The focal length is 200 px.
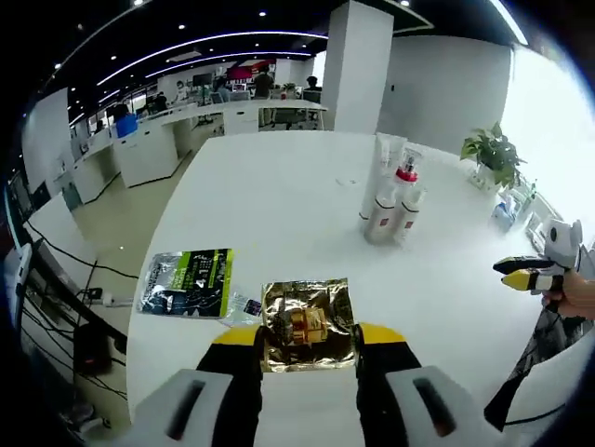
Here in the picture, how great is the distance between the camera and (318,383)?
0.574 ft

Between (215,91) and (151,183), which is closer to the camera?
(151,183)

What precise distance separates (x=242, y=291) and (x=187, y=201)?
292 mm

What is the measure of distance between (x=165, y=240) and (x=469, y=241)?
0.691 meters

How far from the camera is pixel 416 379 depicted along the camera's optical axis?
0.165 feet

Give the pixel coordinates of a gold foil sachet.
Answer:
(307, 321)

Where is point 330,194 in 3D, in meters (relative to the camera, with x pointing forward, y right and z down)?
(0.453, 0.057, -0.099)

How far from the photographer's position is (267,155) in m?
0.612

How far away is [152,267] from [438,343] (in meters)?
0.469

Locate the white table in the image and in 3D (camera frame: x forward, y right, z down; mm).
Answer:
[279,205], at (406, -57, -65)

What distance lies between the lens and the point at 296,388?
6.63 inches

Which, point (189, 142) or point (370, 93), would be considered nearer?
point (370, 93)

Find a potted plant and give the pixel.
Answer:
[493, 154]

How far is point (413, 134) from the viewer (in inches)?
95.30

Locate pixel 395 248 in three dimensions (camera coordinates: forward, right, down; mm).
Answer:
(338, 165, 22)

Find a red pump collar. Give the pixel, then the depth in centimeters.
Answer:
(406,173), 28.6 centimeters

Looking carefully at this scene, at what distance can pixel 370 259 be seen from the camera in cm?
31.5

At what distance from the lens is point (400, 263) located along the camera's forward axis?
12.31 inches

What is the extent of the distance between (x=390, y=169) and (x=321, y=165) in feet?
1.070

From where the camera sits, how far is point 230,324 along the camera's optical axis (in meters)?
0.218

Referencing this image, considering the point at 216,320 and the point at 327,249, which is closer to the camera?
the point at 216,320

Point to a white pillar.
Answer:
[358,65]

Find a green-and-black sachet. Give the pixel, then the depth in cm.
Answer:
(186, 282), 25.0 cm
